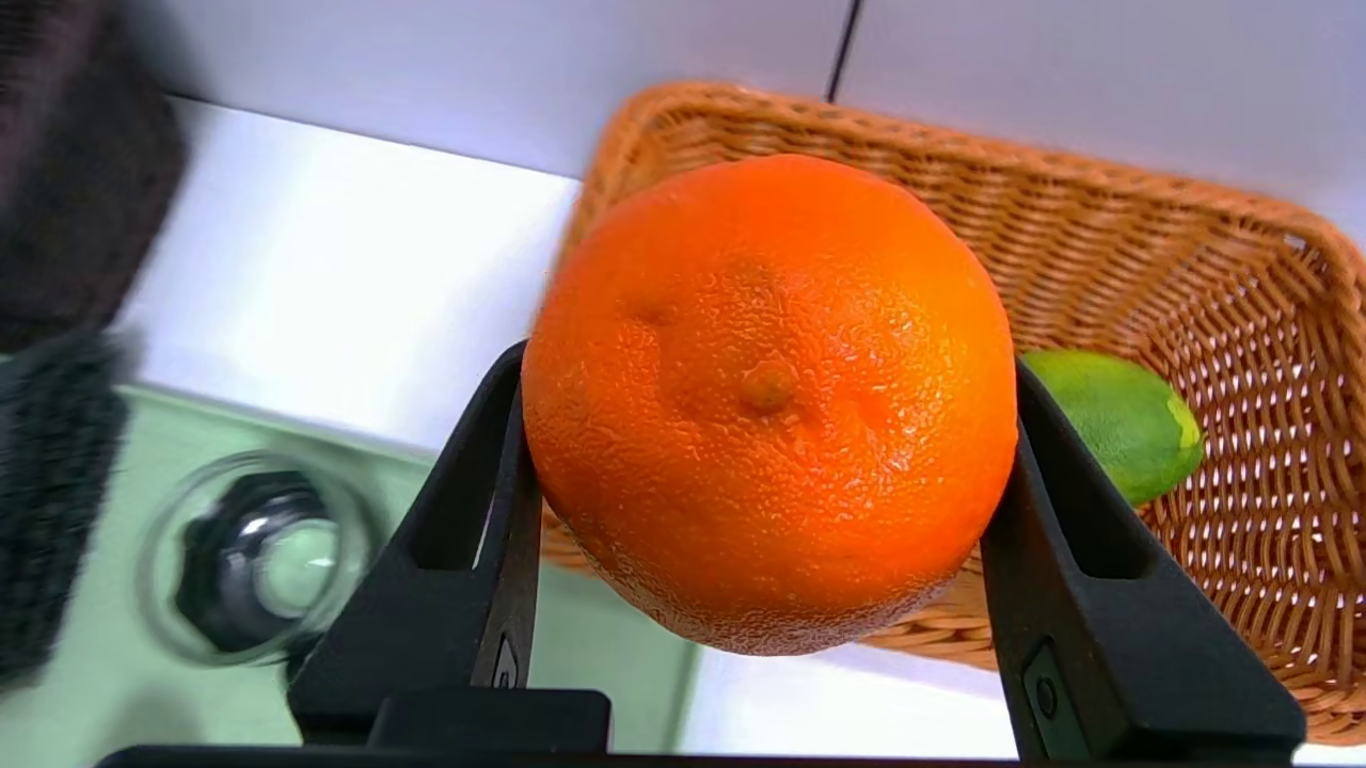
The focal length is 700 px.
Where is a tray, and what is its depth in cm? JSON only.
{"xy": [86, 704], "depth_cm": 27.7}
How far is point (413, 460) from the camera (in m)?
0.315
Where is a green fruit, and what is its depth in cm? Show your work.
Pixel: (1121, 420)
Edge pixels: (1080, 351), (1179, 482)
Size in the image = sqrt((1179 - 1080)^2 + (482 - 351)^2) = 164 px
Physical size ≈ 5.8 cm
Distance from the camera = focal length * physical size / size in the image = 700 * 5.8 / 164 = 24.8 cm
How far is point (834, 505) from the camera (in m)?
0.081
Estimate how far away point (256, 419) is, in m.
0.320
